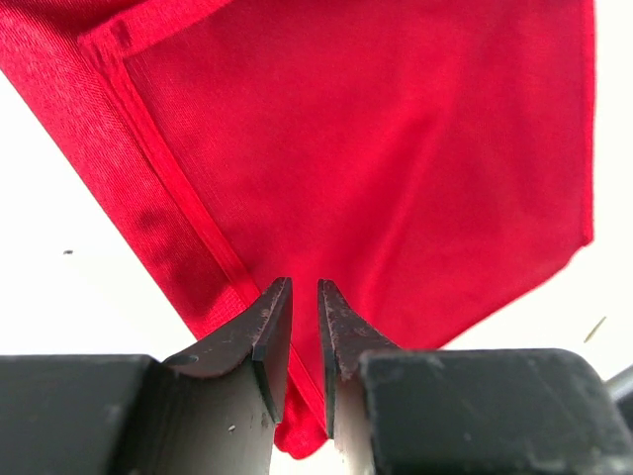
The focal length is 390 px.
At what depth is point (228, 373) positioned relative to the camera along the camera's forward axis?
6.1 cm

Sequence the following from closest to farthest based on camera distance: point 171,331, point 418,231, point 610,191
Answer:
1. point 171,331
2. point 418,231
3. point 610,191

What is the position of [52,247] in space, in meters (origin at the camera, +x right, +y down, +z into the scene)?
(-0.099, 0.002, 0.142)

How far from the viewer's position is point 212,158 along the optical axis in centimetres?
15.0

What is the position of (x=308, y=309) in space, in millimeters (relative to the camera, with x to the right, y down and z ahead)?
(-6, 33, 193)

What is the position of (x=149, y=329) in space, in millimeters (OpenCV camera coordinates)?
(-74, 38, 168)

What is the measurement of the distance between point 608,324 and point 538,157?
193 mm

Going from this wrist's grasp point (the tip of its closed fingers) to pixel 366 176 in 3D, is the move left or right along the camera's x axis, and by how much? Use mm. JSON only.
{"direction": "right", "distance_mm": 28}

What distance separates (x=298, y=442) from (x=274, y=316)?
150mm

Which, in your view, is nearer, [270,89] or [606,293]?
[270,89]

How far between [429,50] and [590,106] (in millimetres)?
118

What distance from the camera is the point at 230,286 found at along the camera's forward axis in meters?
0.172

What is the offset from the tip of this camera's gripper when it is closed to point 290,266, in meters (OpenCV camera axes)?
(-0.008, -0.005, 0.030)

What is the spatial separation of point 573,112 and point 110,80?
229mm

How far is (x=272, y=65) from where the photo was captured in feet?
0.476

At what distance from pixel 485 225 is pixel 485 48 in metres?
0.092

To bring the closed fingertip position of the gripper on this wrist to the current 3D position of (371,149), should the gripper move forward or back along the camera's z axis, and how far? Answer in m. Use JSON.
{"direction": "forward", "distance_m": 0.025}

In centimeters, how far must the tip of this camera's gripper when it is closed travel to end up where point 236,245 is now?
3.7

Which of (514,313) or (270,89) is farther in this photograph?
(514,313)

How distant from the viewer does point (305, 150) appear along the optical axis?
0.163m

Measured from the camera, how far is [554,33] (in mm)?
189

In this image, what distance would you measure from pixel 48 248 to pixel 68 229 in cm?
1.0

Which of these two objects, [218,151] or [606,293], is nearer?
[218,151]

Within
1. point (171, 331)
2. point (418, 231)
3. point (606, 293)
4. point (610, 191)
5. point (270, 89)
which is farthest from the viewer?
point (606, 293)

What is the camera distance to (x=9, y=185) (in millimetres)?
130

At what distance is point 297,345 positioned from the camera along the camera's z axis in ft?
0.651

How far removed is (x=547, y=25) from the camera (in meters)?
0.186
